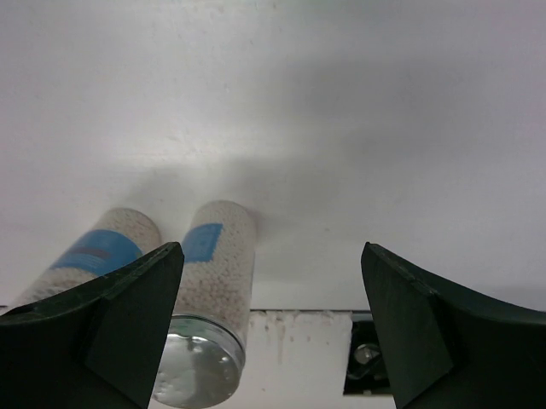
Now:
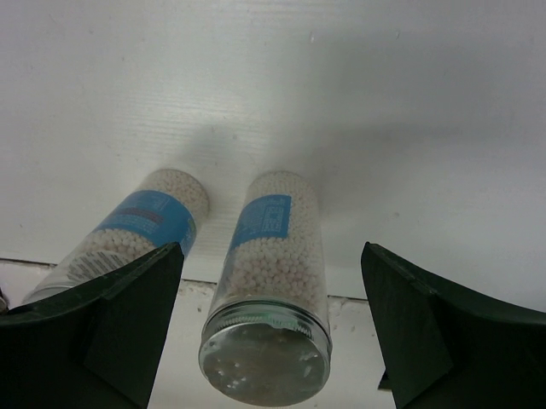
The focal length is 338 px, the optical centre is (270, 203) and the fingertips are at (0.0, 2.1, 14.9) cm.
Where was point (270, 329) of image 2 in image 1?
[187, 340]
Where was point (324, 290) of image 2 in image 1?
[247, 304]
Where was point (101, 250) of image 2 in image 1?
[50, 287]
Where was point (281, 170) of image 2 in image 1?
[220, 201]
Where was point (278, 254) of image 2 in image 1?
[200, 275]
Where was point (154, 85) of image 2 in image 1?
[106, 131]
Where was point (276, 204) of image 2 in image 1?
[207, 231]
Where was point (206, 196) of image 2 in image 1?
[157, 230]
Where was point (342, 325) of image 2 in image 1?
[298, 336]
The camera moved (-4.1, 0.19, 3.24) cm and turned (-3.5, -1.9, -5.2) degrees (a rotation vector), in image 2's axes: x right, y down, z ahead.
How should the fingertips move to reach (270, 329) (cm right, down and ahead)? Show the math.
Match in image 1: (187, 340)
Lens distortion: small
With the camera's turn undone = (187, 340) rotated by (3.5, 1.9, 5.2) degrees = (190, 308)
Shift in x = 190 - 270 = -80 px
Pixels from centre = 190 - 270 = -80 px
Depth = (focal length · move right - pixels from centre · move ahead) / shift = (338 · (-4.1) - (-80) · 3.24) / (-80) = (-1385.8 - (-259.2)) / (-80) = -1126.6 / (-80) = 14.1 cm
Right of the camera = (x - centre x) · depth / focal length = (270 - 270) · 14.1 / 338 = 0.0 cm
Down from the camera = (y - centre y) · depth / focal length = (329 - 203) · 14.1 / 338 = 5.3 cm
Offset = (right, down, depth) - fingertips = (0.0, 5.3, 14.1) - (0.0, 2.1, 14.9) = (0.0, 3.2, -0.8) cm
Between the fingers? maybe
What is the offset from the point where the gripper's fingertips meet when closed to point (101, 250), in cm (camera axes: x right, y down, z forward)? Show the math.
Match in image 1: (50, 287)
Lens distortion: small
With the camera's turn undone = (50, 287) rotated by (3.5, 1.9, 5.2) degrees = (62, 245)
Shift in x = 62 - 101 = -39 px
Pixels from centre = 62 - 270 = -208 px
Depth = (focal length · move right - pixels from centre · move ahead) / shift = (338 · (-4.1) - (-208) · 3.24) / (-39) = (-1385.8 - (-673.92)) / (-39) = -711.88 / (-39) = 18.3 cm
Right of the camera = (x - centre x) · depth / focal length = (101 - 270) · 18.3 / 338 = -9.2 cm
Down from the camera = (y - centre y) · depth / focal length = (250 - 203) · 18.3 / 338 = 2.5 cm
Offset = (right, down, depth) - fingertips = (-9.2, 2.5, 18.3) - (0.0, 2.1, 14.9) = (-9.2, 0.4, 3.4) cm
Between the fingers? no
